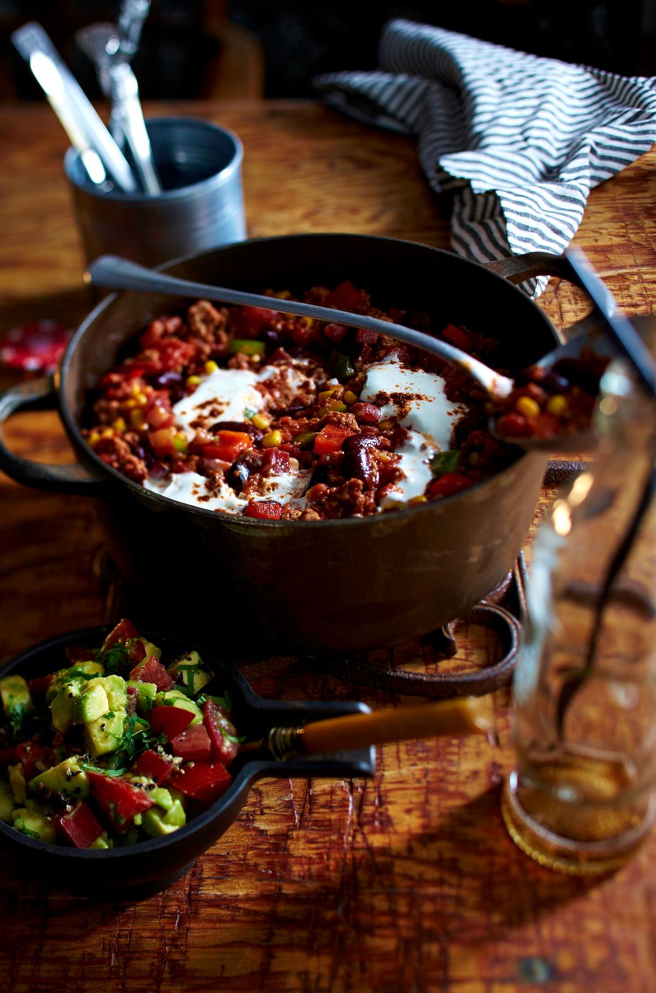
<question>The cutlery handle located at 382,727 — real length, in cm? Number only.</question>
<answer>10</answer>
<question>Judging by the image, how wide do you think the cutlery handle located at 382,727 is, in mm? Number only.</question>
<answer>14</answer>
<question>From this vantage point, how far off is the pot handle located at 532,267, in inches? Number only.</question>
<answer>31</answer>
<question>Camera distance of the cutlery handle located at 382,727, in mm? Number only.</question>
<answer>602</answer>
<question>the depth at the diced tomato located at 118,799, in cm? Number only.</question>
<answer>65</answer>
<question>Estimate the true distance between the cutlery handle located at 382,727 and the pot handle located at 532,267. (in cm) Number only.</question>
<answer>31</answer>
